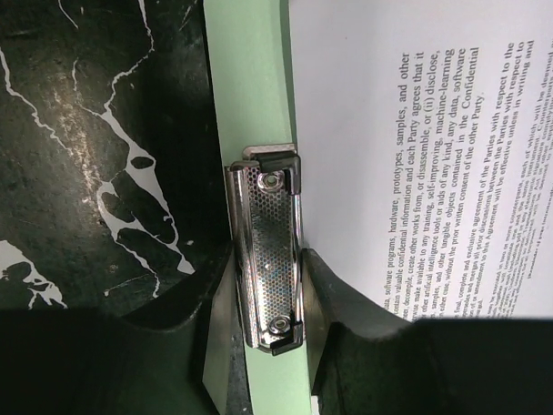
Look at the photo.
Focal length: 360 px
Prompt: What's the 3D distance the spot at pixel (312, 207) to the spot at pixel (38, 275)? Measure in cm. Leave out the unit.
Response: 11.0

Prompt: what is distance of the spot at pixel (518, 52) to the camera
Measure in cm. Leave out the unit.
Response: 14.2

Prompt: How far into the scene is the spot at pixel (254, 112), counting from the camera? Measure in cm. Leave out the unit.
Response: 13.0

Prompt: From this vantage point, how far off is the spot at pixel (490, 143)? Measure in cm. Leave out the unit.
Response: 15.4

